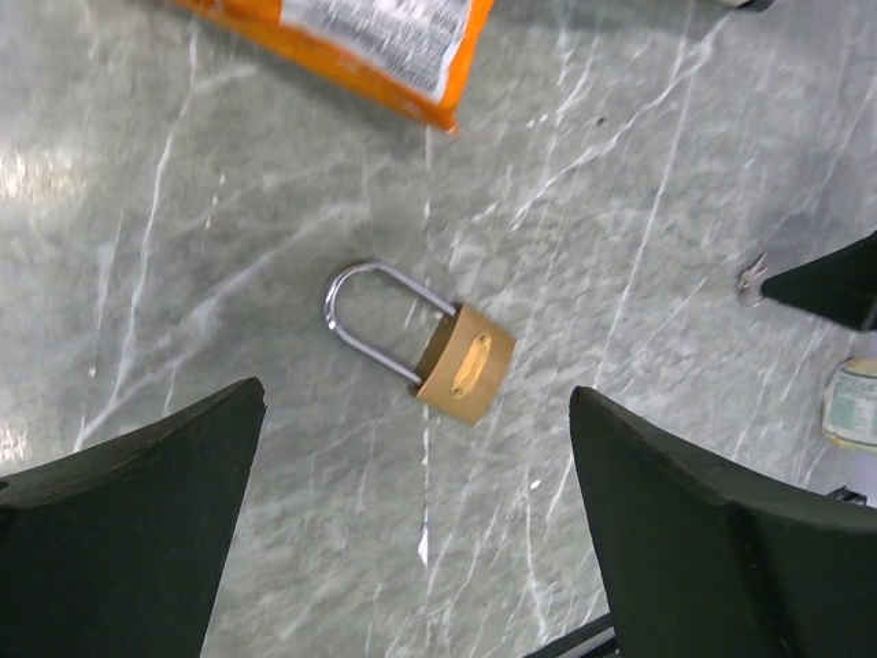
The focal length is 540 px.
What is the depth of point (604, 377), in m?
0.376
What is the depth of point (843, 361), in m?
0.582
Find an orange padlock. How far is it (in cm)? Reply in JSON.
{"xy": [458, 376], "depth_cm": 28.9}
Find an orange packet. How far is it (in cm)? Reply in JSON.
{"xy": [403, 54], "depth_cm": 19.3}
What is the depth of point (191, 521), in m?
0.106
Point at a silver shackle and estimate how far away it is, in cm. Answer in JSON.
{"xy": [363, 266], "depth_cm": 26.4}
